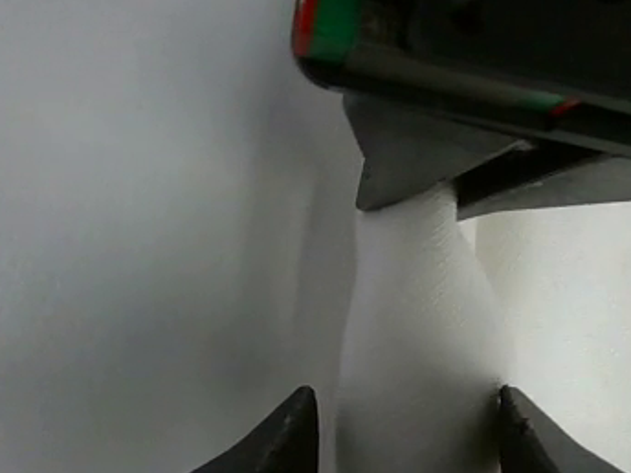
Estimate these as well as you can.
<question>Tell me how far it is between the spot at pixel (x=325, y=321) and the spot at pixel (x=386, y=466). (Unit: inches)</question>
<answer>roughly 1.4in</answer>
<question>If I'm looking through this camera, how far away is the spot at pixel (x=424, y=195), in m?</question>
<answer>roughly 0.144m</answer>
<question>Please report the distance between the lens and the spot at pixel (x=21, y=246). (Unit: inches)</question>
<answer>roughly 5.7in</answer>
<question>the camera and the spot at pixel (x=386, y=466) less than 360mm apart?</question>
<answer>yes</answer>
